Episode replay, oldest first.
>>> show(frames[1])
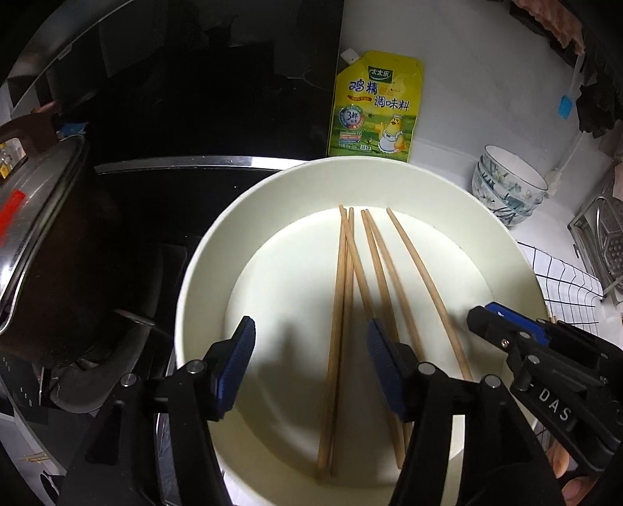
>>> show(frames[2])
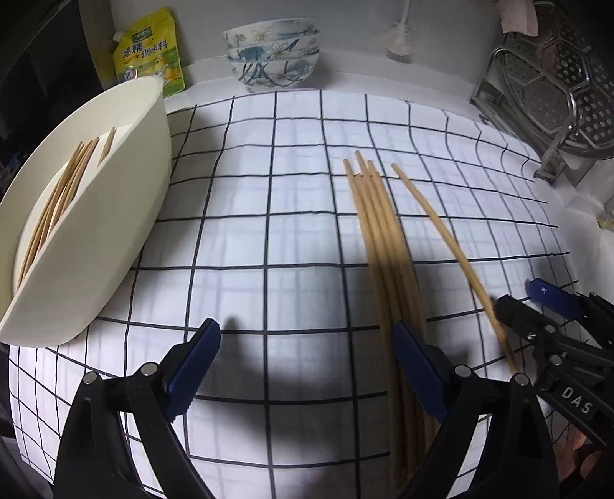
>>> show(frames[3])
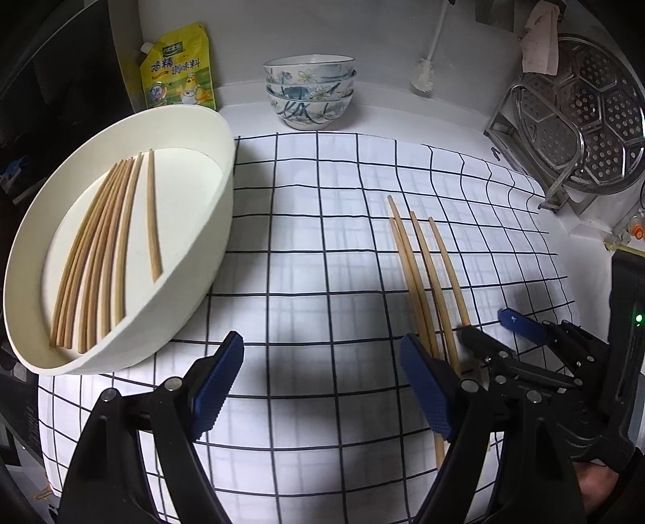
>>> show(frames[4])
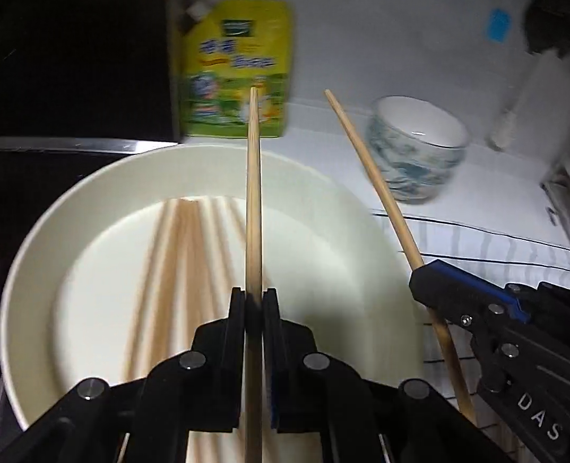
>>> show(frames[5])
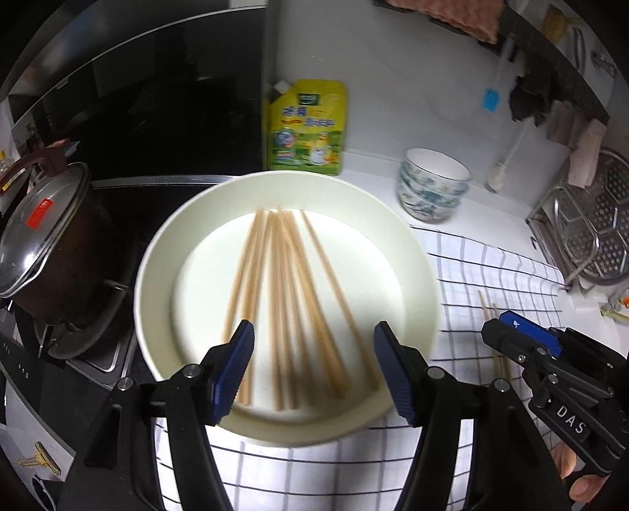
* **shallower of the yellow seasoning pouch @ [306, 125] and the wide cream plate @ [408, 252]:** The wide cream plate.
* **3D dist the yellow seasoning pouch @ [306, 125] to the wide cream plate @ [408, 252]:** 26.9 centimeters.
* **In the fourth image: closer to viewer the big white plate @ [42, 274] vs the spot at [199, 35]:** The big white plate @ [42, 274].
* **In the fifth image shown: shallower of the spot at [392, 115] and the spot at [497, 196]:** The spot at [392, 115].
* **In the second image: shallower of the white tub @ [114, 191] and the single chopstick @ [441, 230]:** The white tub.
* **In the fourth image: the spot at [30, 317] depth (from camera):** 17.8 centimeters.
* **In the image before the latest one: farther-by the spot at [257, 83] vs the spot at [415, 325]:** 15.0 centimeters.
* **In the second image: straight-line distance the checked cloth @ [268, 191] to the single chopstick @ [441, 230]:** 13.3 centimeters.
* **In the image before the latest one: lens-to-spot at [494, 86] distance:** 36.7 centimeters.
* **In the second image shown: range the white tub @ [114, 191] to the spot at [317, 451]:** 17.0 centimeters.
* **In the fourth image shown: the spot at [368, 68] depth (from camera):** 36.6 centimeters.
